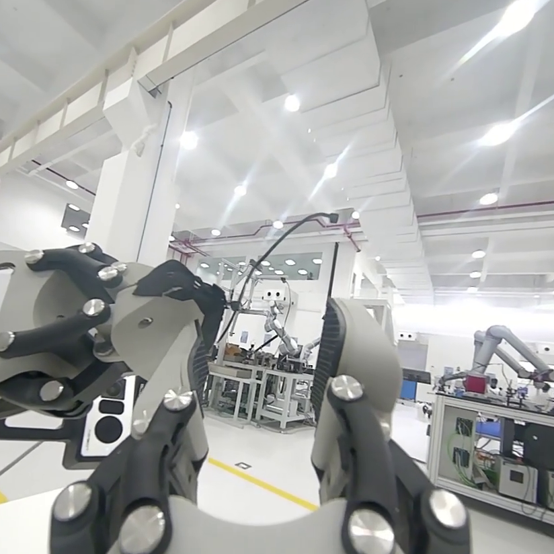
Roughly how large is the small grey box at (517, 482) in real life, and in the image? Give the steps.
Actual size: about 27.6 cm
Edges: (515, 498), (521, 464)
Apparent size = sqrt((521 - 515)^2 + (498 - 464)^2) = 35 px
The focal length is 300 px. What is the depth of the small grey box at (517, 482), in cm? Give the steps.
Distance from the camera = focal length * actual size / apparent size = 300 * 27.6 / 35 = 236.6 cm
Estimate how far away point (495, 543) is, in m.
2.07
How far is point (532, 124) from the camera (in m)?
3.48
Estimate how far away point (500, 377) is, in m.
3.35
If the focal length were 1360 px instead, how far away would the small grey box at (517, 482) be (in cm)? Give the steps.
Distance from the camera = focal length * actual size / apparent size = 1360 * 27.6 / 35 = 1072.5 cm
